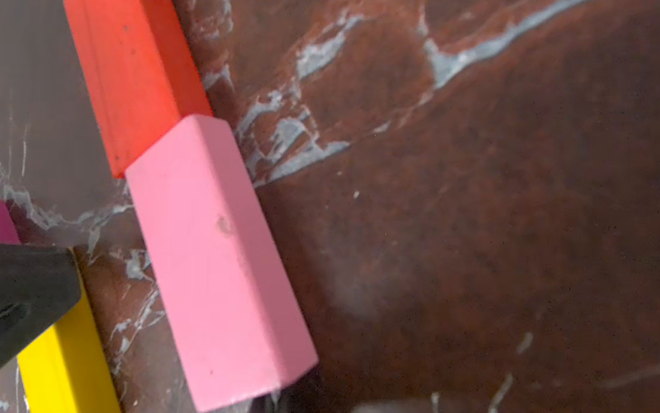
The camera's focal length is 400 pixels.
how far away is the point at x=468, y=69 from the point at x=170, y=401
[A] 2.9 cm
[B] 5.8 cm
[C] 11.4 cm
[D] 1.5 cm
[C] 11.4 cm
Tell me the distance between the camera and the point at x=302, y=83.
[A] 15.0 cm
[B] 23.6 cm
[C] 9.5 cm
[C] 9.5 cm
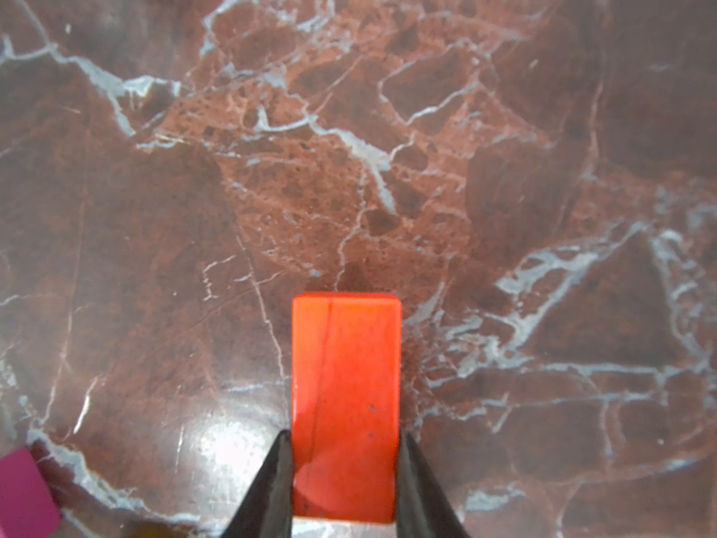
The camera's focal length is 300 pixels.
how far away is the point at x=453, y=185 from the red bar at x=346, y=373
[A] 2.9 cm
[B] 6.2 cm
[C] 13.2 cm
[D] 28.2 cm
[B] 6.2 cm
Tell me the distance between the camera and the red bar at x=346, y=373.
[A] 14.0 cm
[B] 4.8 cm
[C] 24.0 cm
[D] 8.2 cm
[D] 8.2 cm
